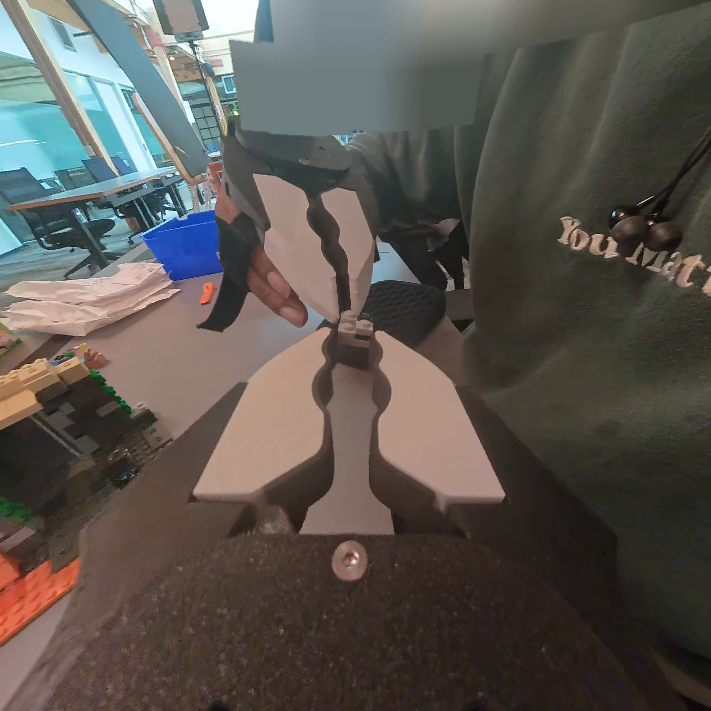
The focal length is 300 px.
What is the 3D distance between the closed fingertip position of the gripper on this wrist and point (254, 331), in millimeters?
317

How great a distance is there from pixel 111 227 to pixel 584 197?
13.163ft

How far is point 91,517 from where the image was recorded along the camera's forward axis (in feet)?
0.740

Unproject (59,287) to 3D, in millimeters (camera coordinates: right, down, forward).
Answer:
(-501, -115, 505)

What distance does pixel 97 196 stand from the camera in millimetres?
2440

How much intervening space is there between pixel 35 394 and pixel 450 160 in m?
0.438

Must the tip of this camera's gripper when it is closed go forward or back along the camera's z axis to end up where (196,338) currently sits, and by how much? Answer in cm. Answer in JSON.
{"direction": "forward", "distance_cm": 28.7}

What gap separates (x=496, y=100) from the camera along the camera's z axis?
249mm

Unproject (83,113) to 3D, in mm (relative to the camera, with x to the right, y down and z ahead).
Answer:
(-3516, -3128, 3862)

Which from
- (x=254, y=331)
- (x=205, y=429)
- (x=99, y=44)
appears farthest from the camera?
(x=99, y=44)

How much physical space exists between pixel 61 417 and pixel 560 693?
347 millimetres

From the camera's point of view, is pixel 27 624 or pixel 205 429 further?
pixel 27 624

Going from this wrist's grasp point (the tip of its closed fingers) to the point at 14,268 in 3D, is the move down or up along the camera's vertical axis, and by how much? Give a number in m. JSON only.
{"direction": "up", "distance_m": 1.088}

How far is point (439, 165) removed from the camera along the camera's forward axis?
0.339 m

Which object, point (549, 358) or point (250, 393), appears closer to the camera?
point (250, 393)

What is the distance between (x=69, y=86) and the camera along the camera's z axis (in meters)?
3.708

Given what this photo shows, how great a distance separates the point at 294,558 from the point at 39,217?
3.938 metres

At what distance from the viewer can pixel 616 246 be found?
0.484 ft

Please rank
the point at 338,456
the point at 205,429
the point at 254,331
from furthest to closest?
the point at 254,331, the point at 338,456, the point at 205,429

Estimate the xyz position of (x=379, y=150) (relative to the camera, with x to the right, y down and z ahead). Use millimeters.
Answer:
(29, -245, 357)

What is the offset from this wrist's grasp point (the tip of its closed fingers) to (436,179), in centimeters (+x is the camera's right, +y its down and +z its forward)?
(9.8, -19.9, 20.9)

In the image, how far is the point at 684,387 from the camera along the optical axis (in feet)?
0.406

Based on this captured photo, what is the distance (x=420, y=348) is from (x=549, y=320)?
0.507 ft

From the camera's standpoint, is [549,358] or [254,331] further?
[254,331]

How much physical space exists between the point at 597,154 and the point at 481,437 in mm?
165

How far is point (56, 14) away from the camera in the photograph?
14.173 feet

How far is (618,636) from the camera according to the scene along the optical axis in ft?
0.147
